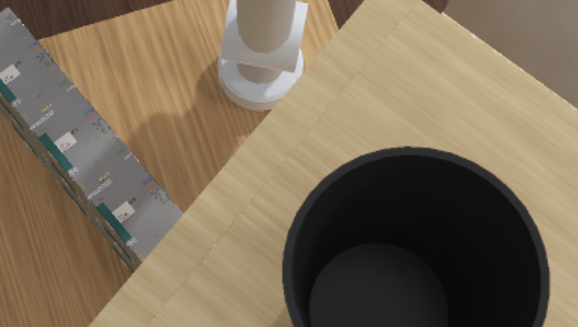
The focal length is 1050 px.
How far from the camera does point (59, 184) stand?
1144mm

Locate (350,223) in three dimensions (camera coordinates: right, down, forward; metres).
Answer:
(0.023, 0.023, 0.400)

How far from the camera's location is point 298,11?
3.527ft

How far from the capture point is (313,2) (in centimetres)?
123.9

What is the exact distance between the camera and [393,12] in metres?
0.461

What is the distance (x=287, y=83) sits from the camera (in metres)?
1.170

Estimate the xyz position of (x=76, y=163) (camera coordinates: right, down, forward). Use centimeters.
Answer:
(-19.6, 0.0, 95.7)

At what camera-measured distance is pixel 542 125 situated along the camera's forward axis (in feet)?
1.479

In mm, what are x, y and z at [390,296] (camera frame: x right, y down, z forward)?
(40, 53, 421)

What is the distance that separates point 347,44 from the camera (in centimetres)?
45.5

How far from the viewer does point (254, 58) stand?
3.551 feet

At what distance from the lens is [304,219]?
348 mm
